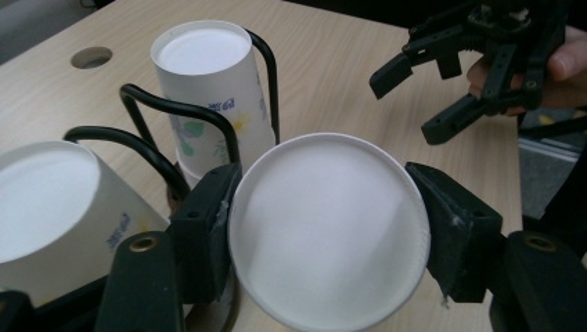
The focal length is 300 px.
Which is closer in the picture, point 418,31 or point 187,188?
point 187,188

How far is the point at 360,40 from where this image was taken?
0.425m

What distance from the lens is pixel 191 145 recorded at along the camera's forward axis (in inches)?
7.17

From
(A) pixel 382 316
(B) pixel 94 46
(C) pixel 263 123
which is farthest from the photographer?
(B) pixel 94 46

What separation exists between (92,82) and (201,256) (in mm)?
379

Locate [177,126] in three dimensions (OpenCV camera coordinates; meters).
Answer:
(-0.068, -0.023, 0.176)

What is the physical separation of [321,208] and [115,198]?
88mm

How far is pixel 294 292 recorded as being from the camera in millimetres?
76

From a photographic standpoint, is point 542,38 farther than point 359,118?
No

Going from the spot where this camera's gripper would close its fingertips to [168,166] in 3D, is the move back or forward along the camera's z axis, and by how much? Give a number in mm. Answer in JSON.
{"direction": "forward", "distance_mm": 20}

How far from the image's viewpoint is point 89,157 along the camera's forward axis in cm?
11.5

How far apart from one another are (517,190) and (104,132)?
33.4 centimetres

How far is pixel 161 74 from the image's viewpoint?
0.152m

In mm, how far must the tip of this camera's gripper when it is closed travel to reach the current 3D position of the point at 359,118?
236

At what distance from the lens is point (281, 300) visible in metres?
0.075

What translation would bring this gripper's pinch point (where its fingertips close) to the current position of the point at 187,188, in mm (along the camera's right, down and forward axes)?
(-56, 2, 17)

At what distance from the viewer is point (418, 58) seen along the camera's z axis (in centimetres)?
26.3

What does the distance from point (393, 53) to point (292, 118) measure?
188 mm

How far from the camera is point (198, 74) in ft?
0.475

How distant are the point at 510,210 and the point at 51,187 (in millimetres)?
327

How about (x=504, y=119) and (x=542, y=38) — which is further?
(x=504, y=119)

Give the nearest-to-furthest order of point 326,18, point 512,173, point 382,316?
1. point 382,316
2. point 512,173
3. point 326,18

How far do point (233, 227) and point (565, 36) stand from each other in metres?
0.271

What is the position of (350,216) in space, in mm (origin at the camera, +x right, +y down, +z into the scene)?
(15, 13, 78)

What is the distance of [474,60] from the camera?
40.5 centimetres

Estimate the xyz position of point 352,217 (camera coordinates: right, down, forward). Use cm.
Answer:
(1.5, 1.3, 7.8)

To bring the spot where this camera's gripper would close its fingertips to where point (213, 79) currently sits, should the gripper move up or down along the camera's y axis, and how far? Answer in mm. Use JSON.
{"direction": "up", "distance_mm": 50}
